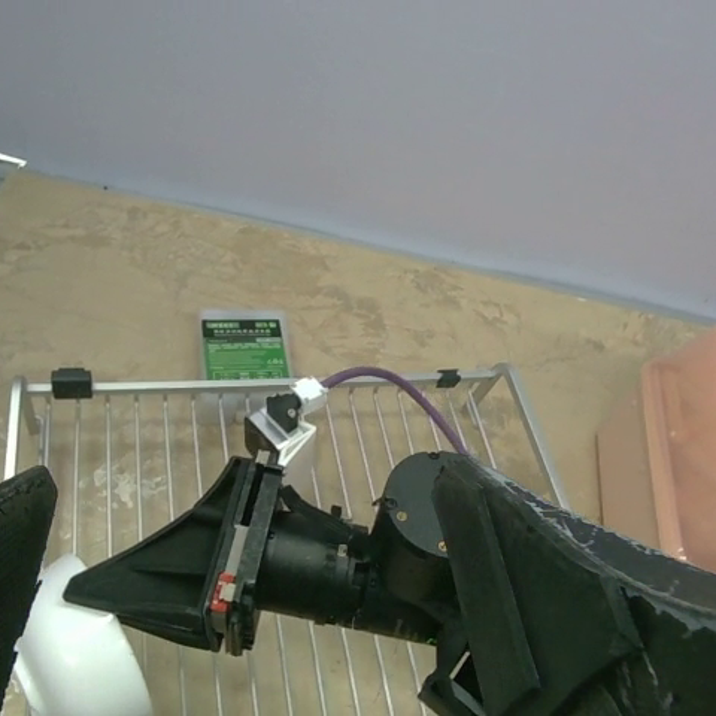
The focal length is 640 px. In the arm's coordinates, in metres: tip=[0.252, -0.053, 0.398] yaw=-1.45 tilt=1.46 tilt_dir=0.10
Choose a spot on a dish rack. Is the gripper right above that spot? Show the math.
Dish rack: pixel (137, 443)
Where the gripper would land: (176, 712)
Gap right in the picture ≈ -0.055 m
Gap up in the picture ≈ 0.209 m
Picture right, in the arm's axes = (cos(yaw), sin(yaw)) = (cos(-1.45), sin(-1.45)) = (0.121, -0.993)
Picture up, in the arm's axes = (-sin(yaw), cos(yaw)) = (0.993, 0.121)
Move = gap right × picture right + gap up × picture up = -0.055 × (0.121, -0.993) + 0.209 × (0.993, 0.121) = (0.201, 0.080) m
Target = tip + move = (0.252, -0.053) + (0.201, 0.080) = (0.453, 0.027) m
Distance to move = √(0.201² + 0.080²) = 0.216 m
Lined up (within 0.02 m)? 0.216 ≥ 0.02, so no
